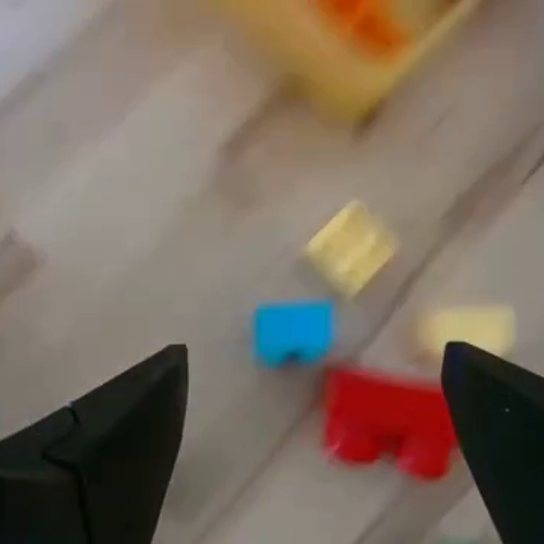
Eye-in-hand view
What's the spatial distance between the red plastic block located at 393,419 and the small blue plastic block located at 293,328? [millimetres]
around 56 mm
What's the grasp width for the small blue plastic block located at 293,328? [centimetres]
around 3.4 cm
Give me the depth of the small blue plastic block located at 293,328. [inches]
around 8.1 in
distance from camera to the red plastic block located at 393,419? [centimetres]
around 20.3 cm
